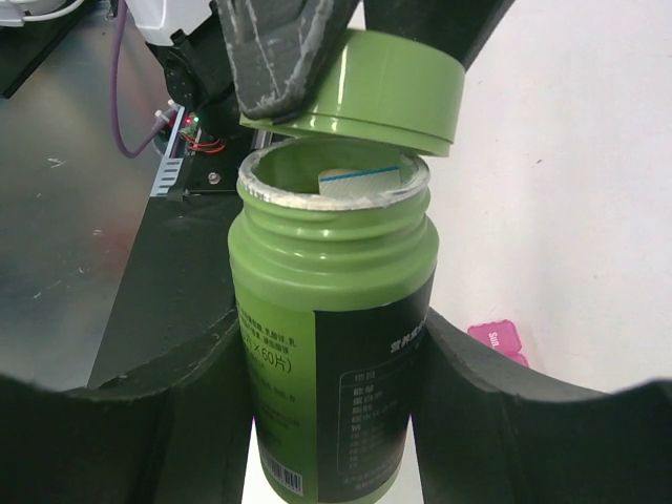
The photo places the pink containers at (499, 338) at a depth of 337 millimetres.
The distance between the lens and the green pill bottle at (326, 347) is 89 millimetres.
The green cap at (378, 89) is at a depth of 74 millimetres.
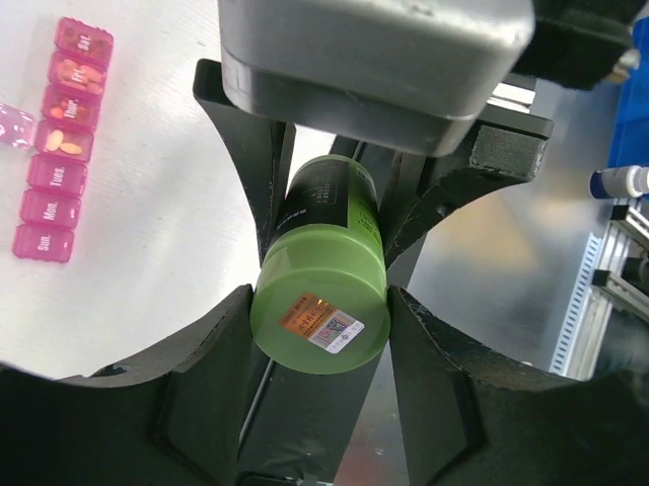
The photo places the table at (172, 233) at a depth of 383 millimetres.
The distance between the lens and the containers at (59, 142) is 321 millimetres.
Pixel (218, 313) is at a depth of 114 millimetres.
